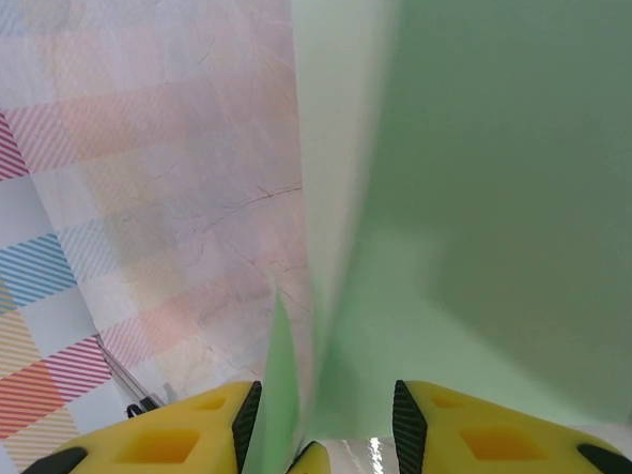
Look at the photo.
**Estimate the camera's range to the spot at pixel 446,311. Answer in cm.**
Maybe 10.9 centimeters.

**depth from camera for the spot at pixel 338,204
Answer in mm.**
125 millimeters from the camera.

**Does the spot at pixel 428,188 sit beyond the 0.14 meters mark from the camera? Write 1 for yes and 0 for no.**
0

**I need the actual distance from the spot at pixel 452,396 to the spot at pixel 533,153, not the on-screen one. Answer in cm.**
They're about 4.8 centimeters apart.

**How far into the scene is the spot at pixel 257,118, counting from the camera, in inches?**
I'd say 5.5 inches.

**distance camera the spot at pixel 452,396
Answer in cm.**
7.8 centimeters, roughly.

